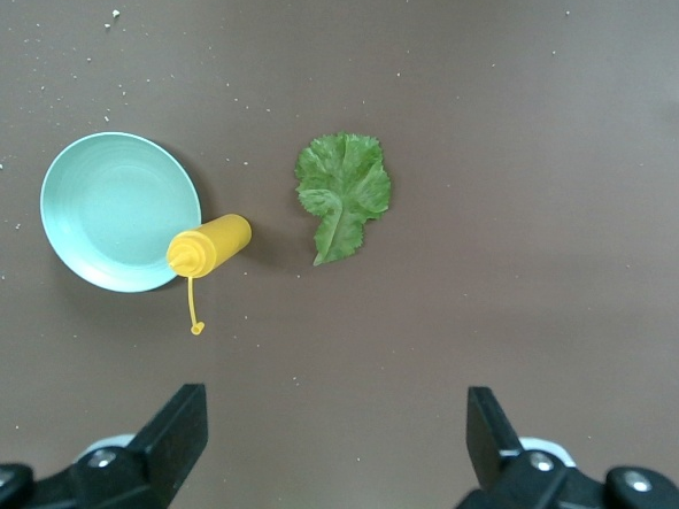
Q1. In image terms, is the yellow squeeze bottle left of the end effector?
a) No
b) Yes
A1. b

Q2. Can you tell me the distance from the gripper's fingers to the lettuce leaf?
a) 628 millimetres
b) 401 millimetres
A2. b

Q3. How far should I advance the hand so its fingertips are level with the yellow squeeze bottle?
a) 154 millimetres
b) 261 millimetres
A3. b

